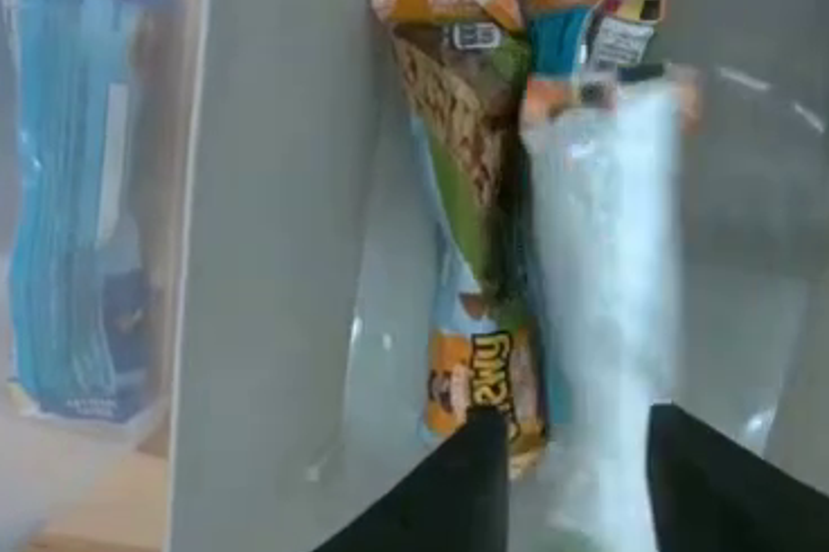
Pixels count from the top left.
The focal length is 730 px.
Q1. Which side would I find the orange-printed bar seen at (x=462, y=190) on relative to my fingers, left or right?
A1. From what I can see, left.

Q2. Is the pale blue granola bar seen at (x=600, y=237) on the gripper's line, within 30 mm? Answer yes or no.
A2. Yes.

Q3. What is the forward (approach-axis) distance from the jaw tips to the pale blue granola bar seen at (x=600, y=237)? No need to be exact.
A3. Close to 71 mm.

Q4. Tell me how far into the scene the orange-printed bar seen at (x=462, y=190) sits, measured from the camera. No need to be exact.
A4. About 178 mm from the camera.

